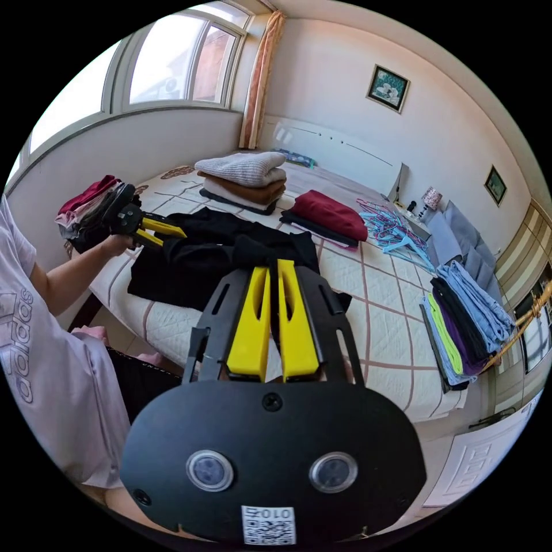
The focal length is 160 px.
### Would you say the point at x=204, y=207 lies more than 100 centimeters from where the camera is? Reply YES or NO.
NO

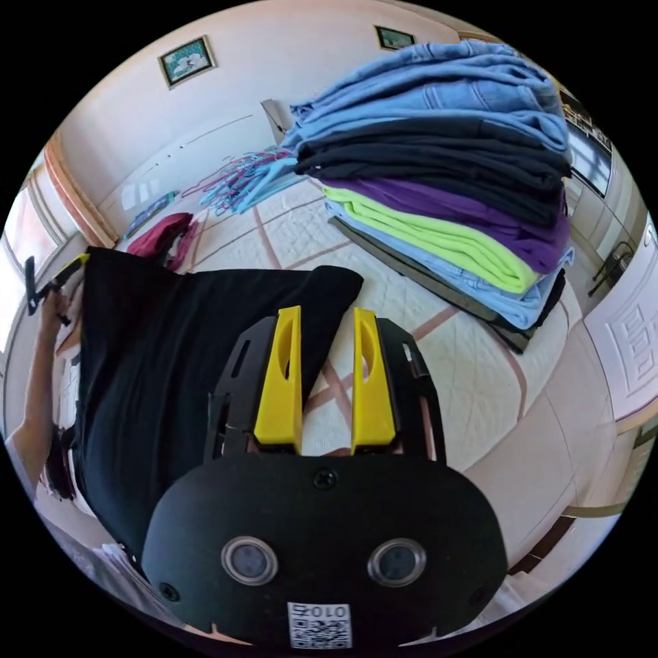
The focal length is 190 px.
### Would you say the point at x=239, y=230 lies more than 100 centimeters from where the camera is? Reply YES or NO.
NO

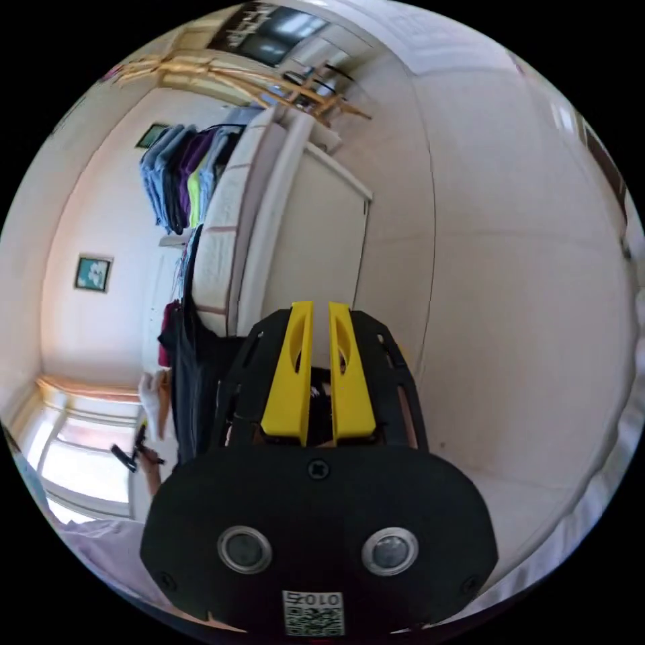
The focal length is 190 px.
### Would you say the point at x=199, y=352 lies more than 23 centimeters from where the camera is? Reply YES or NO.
YES

